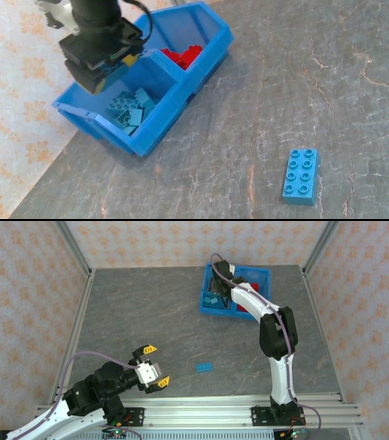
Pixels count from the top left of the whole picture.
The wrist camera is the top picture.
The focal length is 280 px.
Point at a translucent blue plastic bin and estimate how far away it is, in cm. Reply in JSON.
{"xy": [158, 128], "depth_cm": 47.5}
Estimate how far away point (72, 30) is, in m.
0.40
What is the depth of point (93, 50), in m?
0.39
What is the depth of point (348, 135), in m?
0.34
